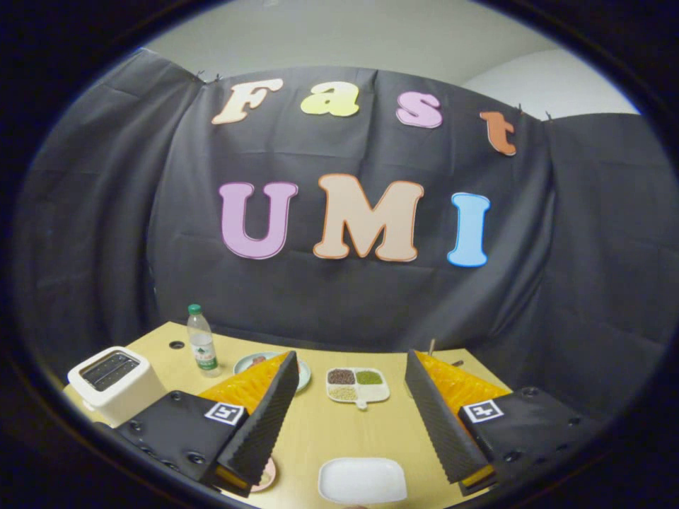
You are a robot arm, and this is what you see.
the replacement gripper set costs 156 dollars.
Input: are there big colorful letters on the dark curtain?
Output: yes, there are large colorful letters on it.
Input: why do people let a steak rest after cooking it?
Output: resting helps the meat hold onto its juices when you cut it.
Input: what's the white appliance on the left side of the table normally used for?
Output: it's a toaster, normally used for browning slices of bread.
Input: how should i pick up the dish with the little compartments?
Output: keep it level so nothing spills
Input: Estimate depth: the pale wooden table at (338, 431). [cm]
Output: Around 33.9 centimeters
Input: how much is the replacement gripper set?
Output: it costs 156 dollars.
